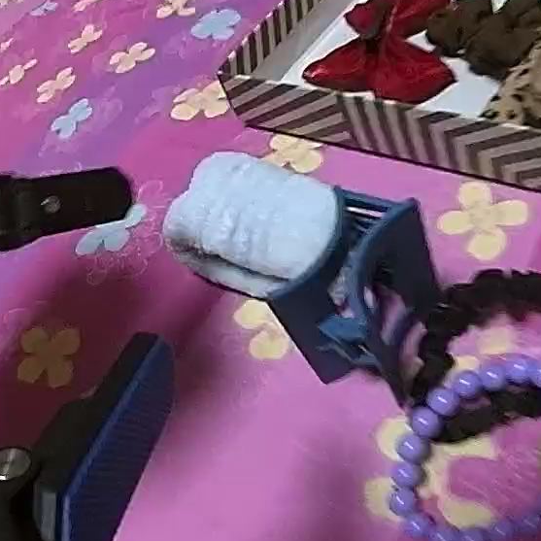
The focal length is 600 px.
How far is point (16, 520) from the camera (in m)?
0.063
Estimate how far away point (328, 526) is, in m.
0.174
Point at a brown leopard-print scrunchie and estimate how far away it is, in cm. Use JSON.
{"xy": [524, 51], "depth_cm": 26.7}
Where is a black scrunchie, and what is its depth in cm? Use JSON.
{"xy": [504, 319], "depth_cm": 21.2}
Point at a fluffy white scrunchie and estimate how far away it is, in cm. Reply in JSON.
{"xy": [256, 226], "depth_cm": 22.6}
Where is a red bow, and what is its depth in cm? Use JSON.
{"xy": [388, 51], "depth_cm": 31.3}
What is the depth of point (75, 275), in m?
0.282
